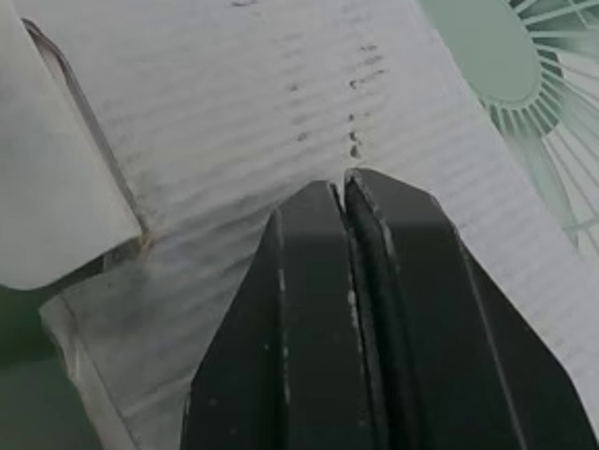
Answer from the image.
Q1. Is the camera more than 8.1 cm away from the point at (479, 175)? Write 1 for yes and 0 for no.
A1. 1

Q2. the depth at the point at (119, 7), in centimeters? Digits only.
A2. 10.2

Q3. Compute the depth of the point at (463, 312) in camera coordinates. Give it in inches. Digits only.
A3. 2.8

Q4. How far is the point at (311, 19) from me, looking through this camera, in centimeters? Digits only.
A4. 12.4

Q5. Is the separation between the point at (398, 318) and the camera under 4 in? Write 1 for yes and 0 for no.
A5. 1

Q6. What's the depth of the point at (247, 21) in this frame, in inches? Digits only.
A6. 4.6

